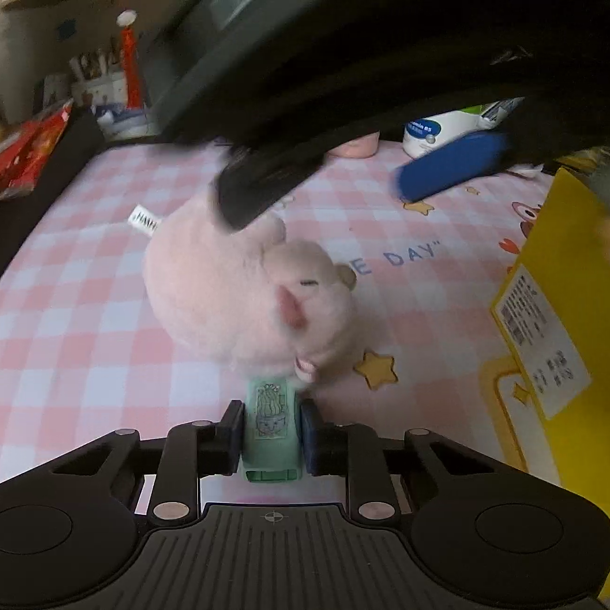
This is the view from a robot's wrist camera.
Is the pink plush chick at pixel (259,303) narrower than 0.2m or not? Reply YES or NO. YES
If the pink plush chick were picked up and set down at the yellow box at pixel (569,403), which way would it have moved across the image: left or right? right
Tell me whether the pink plush chick needs to go down or up in the image to reach the yellow box at pixel (569,403). down
